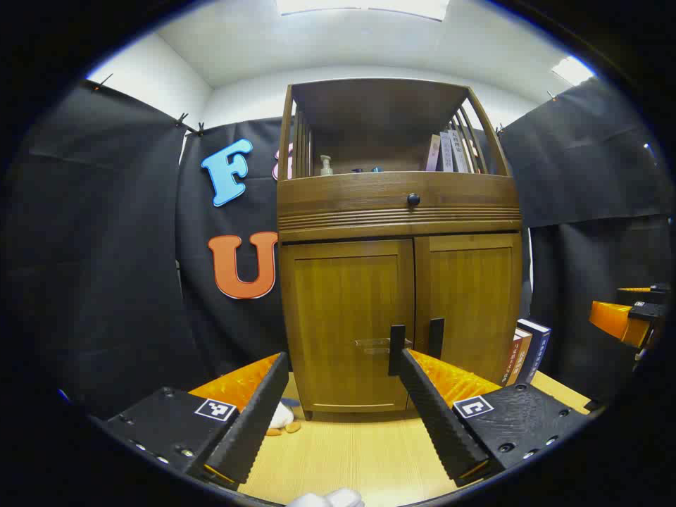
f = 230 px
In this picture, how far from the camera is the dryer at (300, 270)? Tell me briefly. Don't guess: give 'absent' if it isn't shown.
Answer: absent
